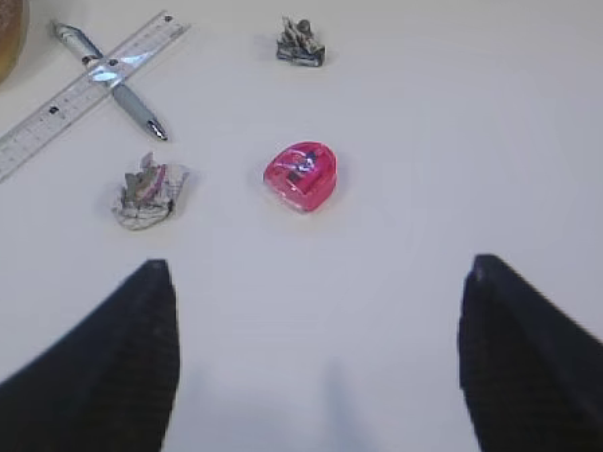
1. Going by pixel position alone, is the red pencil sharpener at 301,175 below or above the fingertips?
The red pencil sharpener at 301,175 appears above the fingertips in the 2D image.
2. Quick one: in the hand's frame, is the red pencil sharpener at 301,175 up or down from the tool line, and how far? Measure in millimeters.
Move the gripper 104 millimeters down.
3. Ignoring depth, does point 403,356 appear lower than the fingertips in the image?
Yes.
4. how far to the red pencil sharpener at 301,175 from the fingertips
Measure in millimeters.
260 millimeters away.
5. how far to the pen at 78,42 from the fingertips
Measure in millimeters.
396 millimeters away.
